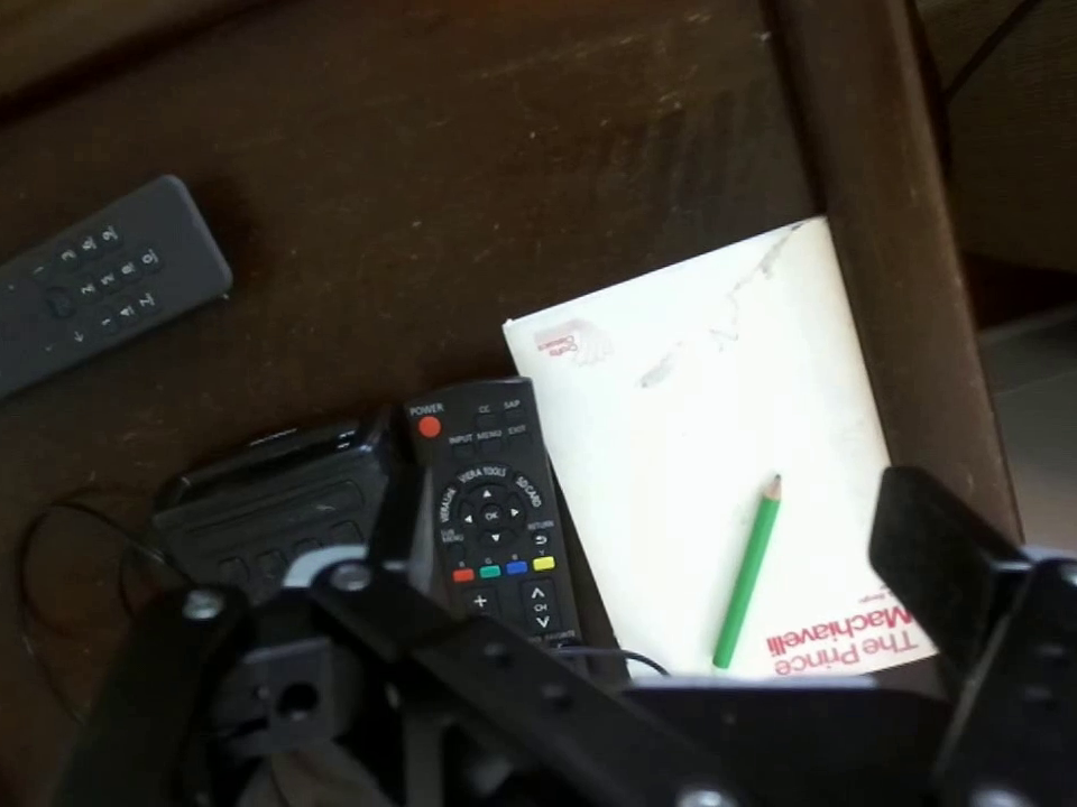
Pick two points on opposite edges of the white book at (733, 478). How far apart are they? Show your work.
Physical size ≈ 12.3 cm
Opposite edges: (575, 527), (883, 433)
Apparent size = √((883 − 575)² + (527 − 433)²) = 322 px
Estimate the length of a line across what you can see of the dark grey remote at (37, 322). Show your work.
Physical size ≈ 4.3 cm
Opposite edges: (6, 265), (63, 370)
Apparent size = √((63 − 6)² + (370 − 265)²) = 119 px
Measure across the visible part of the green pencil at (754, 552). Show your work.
Physical size ≈ 8.4 cm
Opposite edges: (719, 668), (778, 476)
Apparent size = √((778 − 719)² + (668 − 476)²) = 201 px
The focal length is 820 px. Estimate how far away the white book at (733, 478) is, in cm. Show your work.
Depth = focal length × physical size ÷ apparent size = 820 × 12.3 ÷ 322 = 31.3 cm
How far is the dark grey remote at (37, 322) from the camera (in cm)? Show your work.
Depth = focal length × physical size ÷ apparent size = 820 × 4.3 ÷ 119 = 29.6 cm
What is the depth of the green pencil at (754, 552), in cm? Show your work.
Depth = focal length × physical size ÷ apparent size = 820 × 8.4 ÷ 201 = 34.3 cm
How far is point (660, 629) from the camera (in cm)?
34.1
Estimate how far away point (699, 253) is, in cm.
30.6
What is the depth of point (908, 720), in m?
0.091
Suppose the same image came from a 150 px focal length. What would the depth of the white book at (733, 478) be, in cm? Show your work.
Depth = focal length × physical size ÷ apparent size = 150 × 12.3 ÷ 322 = 5.7 cm
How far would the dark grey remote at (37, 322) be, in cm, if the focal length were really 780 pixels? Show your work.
Depth = focal length × physical size ÷ apparent size = 780 × 4.3 ÷ 119 = 28.2 cm
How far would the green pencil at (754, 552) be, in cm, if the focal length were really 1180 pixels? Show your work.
Depth = focal length × physical size ÷ apparent size = 1180 × 8.4 ÷ 201 = 49.3 cm
